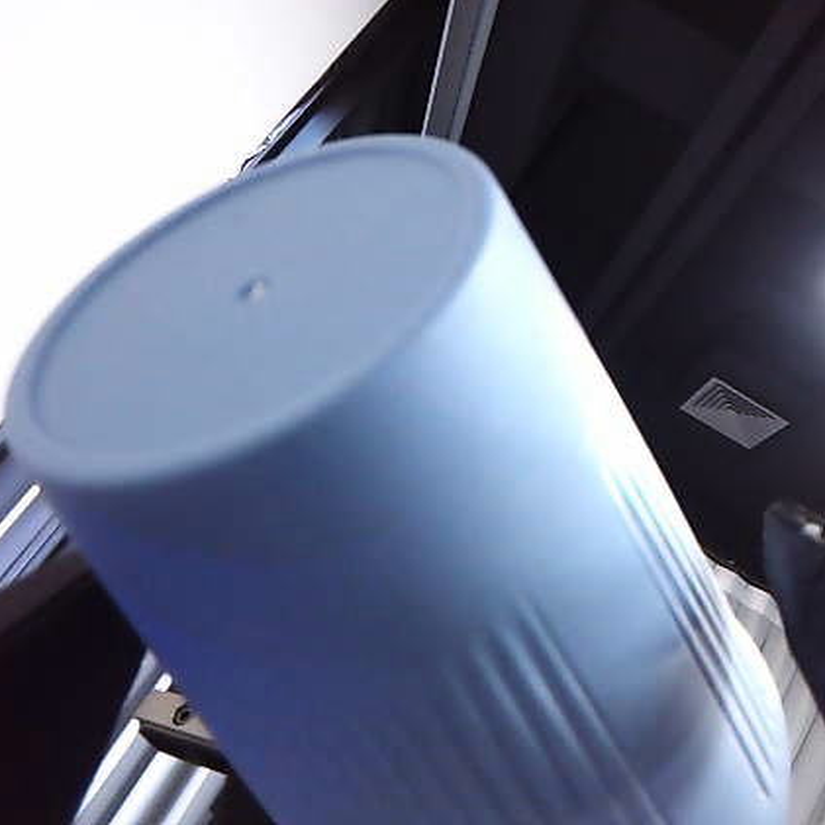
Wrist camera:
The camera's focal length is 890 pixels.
Centering the claw on the upturned pale blue cup means moving it 1.0cm to the left and 3.3cm up.
